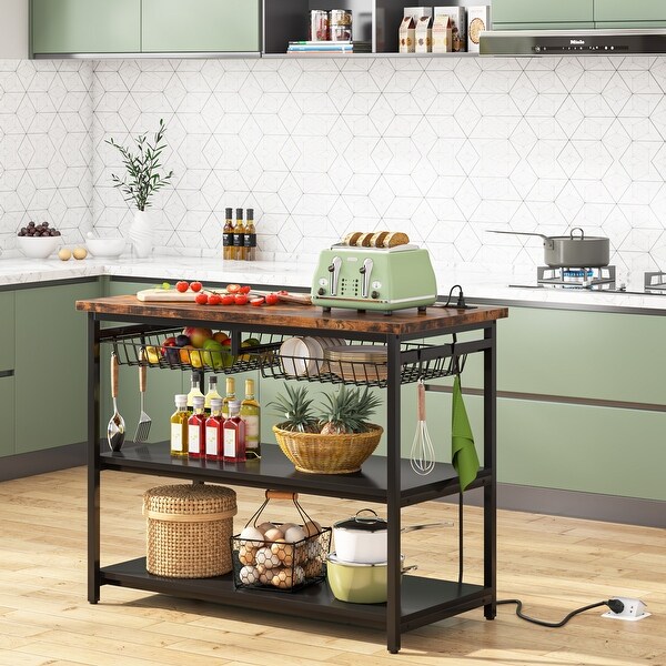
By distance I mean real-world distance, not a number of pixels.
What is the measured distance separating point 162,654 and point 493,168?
12.5ft

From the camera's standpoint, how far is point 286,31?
9.52m

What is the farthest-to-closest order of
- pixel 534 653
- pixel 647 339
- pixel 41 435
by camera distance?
1. pixel 41 435
2. pixel 647 339
3. pixel 534 653

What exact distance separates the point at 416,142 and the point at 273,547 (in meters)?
3.57

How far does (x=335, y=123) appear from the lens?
976cm

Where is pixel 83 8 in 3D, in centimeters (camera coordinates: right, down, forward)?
(-117, -152, 1000)

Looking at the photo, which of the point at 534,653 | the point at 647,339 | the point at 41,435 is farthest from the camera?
the point at 41,435

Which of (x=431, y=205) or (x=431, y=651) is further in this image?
(x=431, y=205)

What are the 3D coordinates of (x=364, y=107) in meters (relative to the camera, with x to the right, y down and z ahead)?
(0.14, -1.02, 9.63)

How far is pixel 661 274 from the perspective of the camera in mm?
8244

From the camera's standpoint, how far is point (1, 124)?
10.0 m

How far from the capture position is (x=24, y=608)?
21.6 ft

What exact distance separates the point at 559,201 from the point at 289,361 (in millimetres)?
3069

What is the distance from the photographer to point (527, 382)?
8.29 meters

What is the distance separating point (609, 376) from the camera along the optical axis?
8.03 metres

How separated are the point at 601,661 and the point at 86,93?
563 centimetres

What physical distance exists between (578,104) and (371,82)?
1118 millimetres

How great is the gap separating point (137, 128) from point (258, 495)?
2.40 metres

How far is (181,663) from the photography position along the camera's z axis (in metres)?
5.85

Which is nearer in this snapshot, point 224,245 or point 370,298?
point 370,298

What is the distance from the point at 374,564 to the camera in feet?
19.9

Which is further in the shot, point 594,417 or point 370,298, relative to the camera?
point 594,417

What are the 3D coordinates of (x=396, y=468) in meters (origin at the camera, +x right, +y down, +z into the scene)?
(0.17, 0.37, 5.84)
